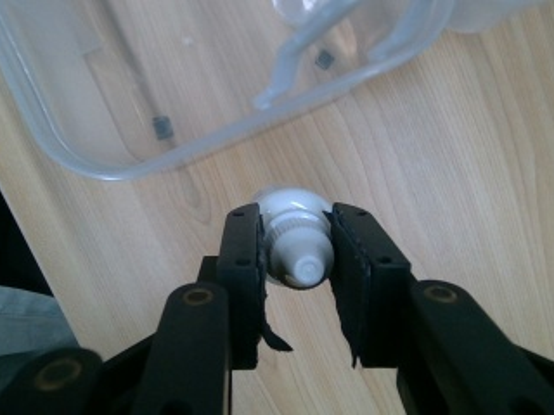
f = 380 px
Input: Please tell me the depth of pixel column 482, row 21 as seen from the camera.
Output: 10.5 in.
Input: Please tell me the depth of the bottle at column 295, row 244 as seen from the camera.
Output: 3.7 in.
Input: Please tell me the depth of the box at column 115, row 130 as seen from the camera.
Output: 9.8 in.
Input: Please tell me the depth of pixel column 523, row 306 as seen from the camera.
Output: 11.4 in.
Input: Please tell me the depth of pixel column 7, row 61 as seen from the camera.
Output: 5.9 in.
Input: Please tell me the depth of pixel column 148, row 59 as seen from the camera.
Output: 9.7 in.
